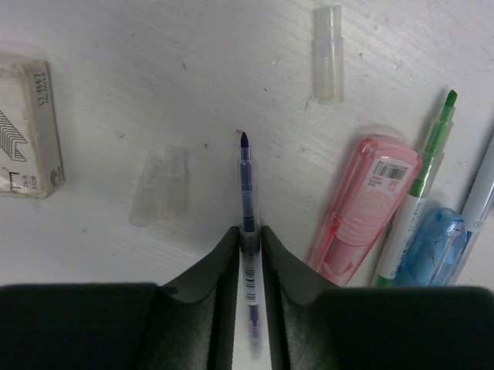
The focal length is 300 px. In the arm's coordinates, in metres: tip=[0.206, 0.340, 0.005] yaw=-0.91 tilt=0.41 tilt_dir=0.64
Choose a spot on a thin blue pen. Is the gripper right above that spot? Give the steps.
Thin blue pen: at (245, 177)
Where the gripper would land: (250, 226)
Error right in the picture ≈ -0.002 m
Error up in the picture ≈ 0.028 m
Picture right, in the arm's axes = (cos(yaw), sin(yaw)) = (cos(-0.91), sin(-0.91)) = (0.614, -0.790)
Picture up, in the arm's axes = (-sin(yaw), cos(yaw)) = (0.790, 0.614)
Move = error right × picture right + error up × picture up = -0.002 × (0.614, -0.790) + 0.028 × (0.790, 0.614) = (0.021, 0.019) m
New position = tip + move = (0.206, 0.340) + (0.021, 0.019) = (0.227, 0.359) m
Length of the move = √(0.021² + 0.019²) = 0.028 m
Lined up (within 0.02 m)? 0.028 ≥ 0.02, so no
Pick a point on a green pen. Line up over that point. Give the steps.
Green pen: at (421, 193)
Where the gripper would land: (250, 226)
Error right in the picture ≈ 0.076 m
Error up in the picture ≈ 0.022 m
Picture right, in the arm's axes = (cos(yaw), sin(yaw)) = (cos(-0.91), sin(-0.91)) = (0.614, -0.790)
Picture up, in the arm's axes = (-sin(yaw), cos(yaw)) = (0.790, 0.614)
Move = error right × picture right + error up × picture up = 0.076 × (0.614, -0.790) + 0.022 × (0.790, 0.614) = (0.064, -0.047) m
New position = tip + move = (0.206, 0.340) + (0.064, -0.047) = (0.270, 0.293) m
Length of the move = √(0.064² + (-0.047)²) = 0.079 m
Lined up before the move (within 0.02 m)? 0.079 ≥ 0.02, so no
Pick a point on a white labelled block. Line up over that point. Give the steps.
White labelled block: at (29, 127)
Where the gripper would land: (250, 226)
Error right in the picture ≈ -0.080 m
Error up in the picture ≈ 0.055 m
Picture right, in the arm's axes = (cos(yaw), sin(yaw)) = (cos(-0.91), sin(-0.91)) = (0.614, -0.790)
Picture up, in the arm's axes = (-sin(yaw), cos(yaw)) = (0.790, 0.614)
Move = error right × picture right + error up × picture up = -0.080 × (0.614, -0.790) + 0.055 × (0.790, 0.614) = (-0.006, 0.097) m
New position = tip + move = (0.206, 0.340) + (-0.006, 0.097) = (0.200, 0.437) m
Length of the move = √((-0.006)² + 0.097²) = 0.097 m
Lined up before the move (within 0.02 m)? 0.097 ≥ 0.02, so no
